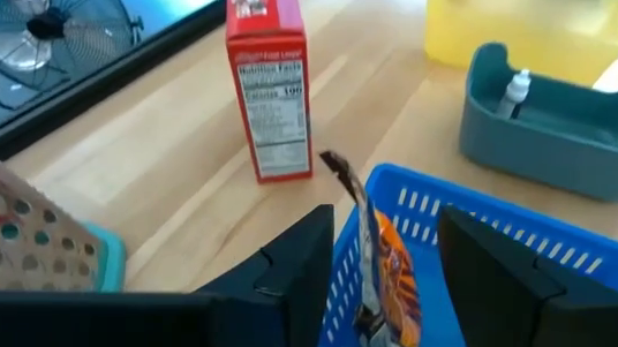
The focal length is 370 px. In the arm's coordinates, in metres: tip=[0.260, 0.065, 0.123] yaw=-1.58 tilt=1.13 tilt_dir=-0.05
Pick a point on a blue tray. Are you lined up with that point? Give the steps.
Blue tray: pixel (409, 194)
Where the gripper would land if it went straight down: (374, 265)
Error right in the picture ≈ 0.032 m
Error up in the picture ≈ 0.080 m
Picture right, in the arm's axes = (cos(yaw), sin(yaw)) = (cos(-1.58), sin(-1.58)) = (-0.009, -1.000)
Picture up, in the arm's axes = (-sin(yaw), cos(yaw)) = (1.000, -0.009)
Move = error right × picture right + error up × picture up = 0.032 × (-0.009, -1.000) + 0.080 × (1.000, -0.009) = (0.080, -0.033) m
New position = tip + move = (0.260, 0.065) + (0.080, -0.033) = (0.340, 0.032) m
Length of the move = √(0.080² + (-0.033)²) = 0.087 m
Lined up (within 0.02 m)? 0.087 ≥ 0.02, so no
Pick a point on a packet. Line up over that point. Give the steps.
Packet: pixel (386, 323)
Where the gripper would land if it went straight down: (374, 265)
Error right in the picture ≈ 0.006 m
Error up in the picture ≈ -0.013 m
Picture right, in the arm's axes = (cos(yaw), sin(yaw)) = (cos(-1.58), sin(-1.58)) = (-0.009, -1.000)
Picture up, in the arm's axes = (-sin(yaw), cos(yaw)) = (1.000, -0.009)
Move = error right × picture right + error up × picture up = 0.006 × (-0.009, -1.000) + (-0.013) × (1.000, -0.009) = (-0.013, -0.006) m
New position = tip + move = (0.260, 0.065) + (-0.013, -0.006) = (0.247, 0.059) m
Length of the move = √((-0.013)² + (-0.006)²) = 0.014 m
Lined up already (within 0.02 m)? 0.014 < 0.02, so yes
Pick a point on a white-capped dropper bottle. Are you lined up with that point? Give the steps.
White-capped dropper bottle: pixel (517, 89)
Where the gripper would land if it went straight down: (374, 265)
Error right in the picture ≈ 0.132 m
Error up in the picture ≈ 0.192 m
Picture right, in the arm's axes = (cos(yaw), sin(yaw)) = (cos(-1.58), sin(-1.58)) = (-0.009, -1.000)
Picture up, in the arm's axes = (-sin(yaw), cos(yaw)) = (1.000, -0.009)
Move = error right × picture right + error up × picture up = 0.132 × (-0.009, -1.000) + 0.192 × (1.000, -0.009) = (0.191, -0.134) m
New position = tip + move = (0.260, 0.065) + (0.191, -0.134) = (0.451, -0.069) m
Length of the move = √(0.191² + (-0.134)²) = 0.233 m
Lined up (within 0.02 m)? 0.233 ≥ 0.02, so no
